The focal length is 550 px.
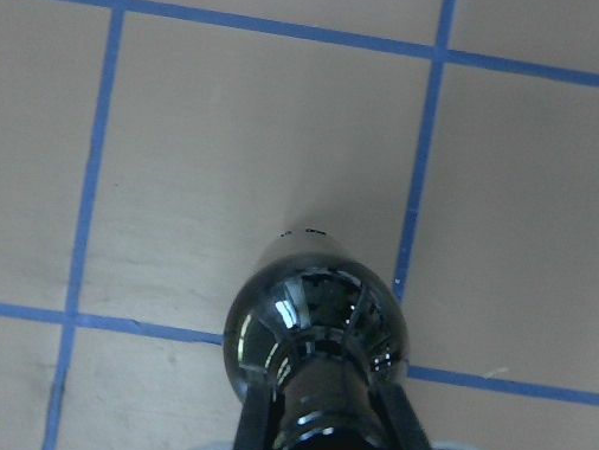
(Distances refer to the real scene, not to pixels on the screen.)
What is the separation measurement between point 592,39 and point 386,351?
0.337 metres

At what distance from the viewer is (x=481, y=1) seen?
409mm

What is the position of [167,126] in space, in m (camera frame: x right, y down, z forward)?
(-0.099, -0.074, 0.407)

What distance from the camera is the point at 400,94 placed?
0.411 m

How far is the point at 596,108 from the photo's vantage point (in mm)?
415

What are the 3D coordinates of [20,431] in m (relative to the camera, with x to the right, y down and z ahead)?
(-0.214, 0.159, 0.415)

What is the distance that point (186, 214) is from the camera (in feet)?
1.347

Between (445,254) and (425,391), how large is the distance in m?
0.106

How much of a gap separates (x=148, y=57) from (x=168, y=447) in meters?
0.296

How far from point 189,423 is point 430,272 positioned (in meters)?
0.216

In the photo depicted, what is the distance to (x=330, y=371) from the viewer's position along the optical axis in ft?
0.507

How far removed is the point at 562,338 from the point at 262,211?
0.814ft

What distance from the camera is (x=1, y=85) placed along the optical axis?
1.318ft

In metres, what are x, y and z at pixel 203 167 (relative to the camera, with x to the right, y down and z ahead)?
(-0.073, -0.043, 0.409)

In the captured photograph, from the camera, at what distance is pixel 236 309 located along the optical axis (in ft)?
0.699

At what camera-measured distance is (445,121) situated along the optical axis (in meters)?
0.413

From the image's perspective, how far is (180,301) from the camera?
1.358ft

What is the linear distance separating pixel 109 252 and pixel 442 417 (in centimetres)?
28.3
